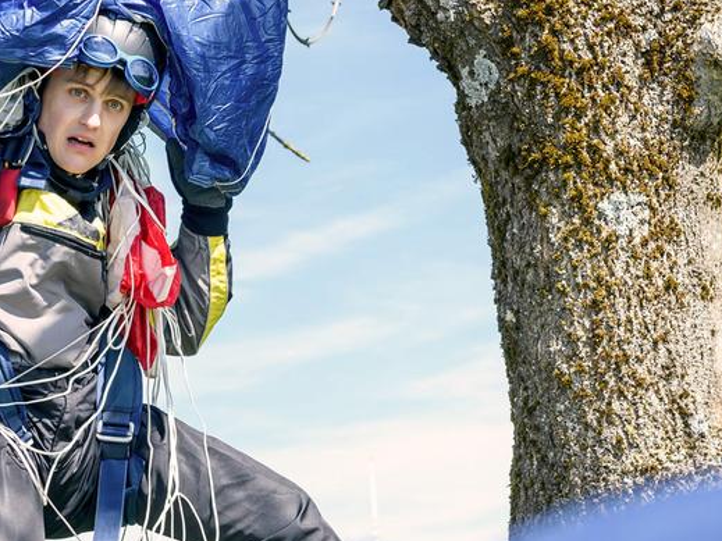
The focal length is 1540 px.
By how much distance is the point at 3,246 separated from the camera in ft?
9.45

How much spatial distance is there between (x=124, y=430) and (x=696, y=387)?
110 centimetres

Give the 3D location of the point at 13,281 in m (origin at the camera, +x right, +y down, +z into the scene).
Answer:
(-0.66, 0.02, 2.89)

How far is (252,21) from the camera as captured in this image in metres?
2.86

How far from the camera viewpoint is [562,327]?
8.67ft

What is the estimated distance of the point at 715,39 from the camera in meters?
2.76

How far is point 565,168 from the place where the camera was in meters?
2.68

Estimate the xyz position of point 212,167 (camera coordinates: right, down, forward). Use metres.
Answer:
(-0.28, -0.20, 2.92)

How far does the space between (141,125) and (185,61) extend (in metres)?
0.30

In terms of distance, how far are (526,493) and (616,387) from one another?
26 centimetres

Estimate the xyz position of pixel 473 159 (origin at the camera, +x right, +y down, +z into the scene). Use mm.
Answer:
(206, -204, 2843)

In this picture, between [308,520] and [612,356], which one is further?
[308,520]

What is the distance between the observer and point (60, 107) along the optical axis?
2.89 meters

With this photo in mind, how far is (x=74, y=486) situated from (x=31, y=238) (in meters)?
0.50

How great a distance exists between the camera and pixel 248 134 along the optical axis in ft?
9.51

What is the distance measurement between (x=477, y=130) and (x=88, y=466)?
3.29 ft

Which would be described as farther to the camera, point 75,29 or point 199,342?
point 199,342

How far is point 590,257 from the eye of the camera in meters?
2.65

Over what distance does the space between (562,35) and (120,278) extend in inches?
38.5

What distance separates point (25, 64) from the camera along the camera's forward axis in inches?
107
